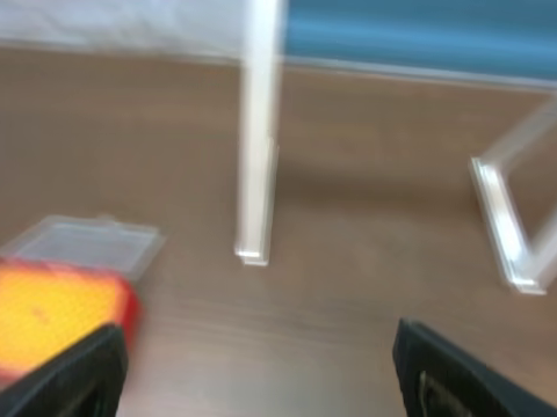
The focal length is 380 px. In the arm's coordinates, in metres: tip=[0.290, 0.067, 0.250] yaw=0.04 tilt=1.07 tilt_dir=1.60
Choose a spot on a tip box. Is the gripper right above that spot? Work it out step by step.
Tip box: at (38, 313)
Going straight down, the gripper lands: below the image
Error right in the image ≈ -0.179 m
Error up in the image ≈ 0.066 m
Image right, in the arm's axes = (cos(yaw), sin(yaw)) = (cos(0.04), sin(0.04)) = (0.999, 0.040)
Image up, in the arm's axes = (-sin(yaw), cos(yaw)) = (-0.040, 0.999)
Move = error right × image right + error up × image up = -0.179 × (0.999, 0.040) + 0.066 × (-0.040, 0.999) = (-0.181, 0.059) m
New position = tip + move = (0.290, 0.067) + (-0.181, 0.059) = (0.109, 0.126) m
Distance to move = √((-0.181)² + 0.059²) = 0.190 m
Lined up (within 0.02 m)? 0.190 ≥ 0.02, so no
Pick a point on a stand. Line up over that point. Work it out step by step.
Stand: at (262, 151)
Going straight down, the gripper lands: below the image
Error right in the image ≈ 0.000 m
Error up in the image ≈ 0.180 m
Image right, in the arm's axes = (cos(yaw), sin(yaw)) = (cos(0.04), sin(0.04)) = (0.999, 0.040)
Image up, in the arm's axes = (-sin(yaw), cos(yaw)) = (-0.040, 0.999)
Move = error right × image right + error up × image up = 0.000 × (0.999, 0.040) + 0.180 × (-0.040, 0.999) = (-0.007, 0.180) m
New position = tip + move = (0.290, 0.067) + (-0.007, 0.180) = (0.283, 0.247) m
Distance to move = √((-0.007)² + 0.180²) = 0.180 m
Already lined up (within 0.02 m)? 0.180 ≥ 0.02, so no
